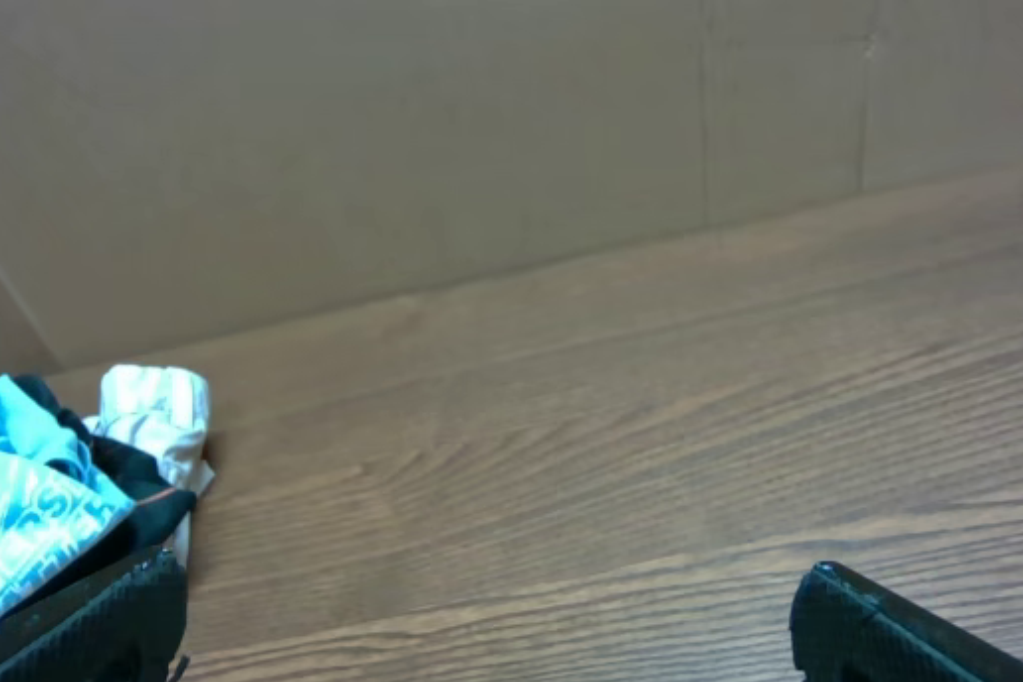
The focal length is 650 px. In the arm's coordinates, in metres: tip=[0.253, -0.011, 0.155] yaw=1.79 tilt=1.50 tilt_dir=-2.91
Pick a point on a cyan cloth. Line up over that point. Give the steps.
Cyan cloth: at (6, 504)
Spot straight below the gripper: below the image
Offset right in the image: about -0.208 m
Offset up in the image: about 0.122 m
Image right, in the arm's axes = (cos(yaw), sin(yaw)) = (cos(1.79), sin(1.79)) = (-0.217, 0.976)
Image up, in the arm's axes = (-sin(yaw), cos(yaw)) = (-0.976, -0.217)
Move = offset right * image right + offset up * image up = -0.208 * (-0.217, 0.976) + 0.122 * (-0.976, -0.217) = (-0.074, -0.229) m
Target = tip + move = (0.253, -0.011) + (-0.074, -0.229) = (0.179, -0.240) m
Distance to move = sqrt((-0.074)^2 + (-0.229)^2) = 0.241 m
Lined up before the move (within 0.02 m)? 0.241 >= 0.02, so no
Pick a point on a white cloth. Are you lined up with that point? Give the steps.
White cloth: at (157, 397)
Spot straight below the gripper: below the image
Offset right in the image: about -0.235 m
Offset up in the image: about 0.265 m
Image right, in the arm's axes = (cos(yaw), sin(yaw)) = (cos(1.79), sin(1.79)) = (-0.217, 0.976)
Image up, in the arm's axes = (-sin(yaw), cos(yaw)) = (-0.976, -0.217)
Move = offset right * image right + offset up * image up = -0.235 * (-0.217, 0.976) + 0.265 * (-0.976, -0.217) = (-0.208, -0.287) m
Target = tip + move = (0.253, -0.011) + (-0.208, -0.287) = (0.045, -0.298) m
Distance to move = sqrt((-0.208)^2 + (-0.287)^2) = 0.354 m
Lined up (within 0.02 m)? 0.354 >= 0.02, so no
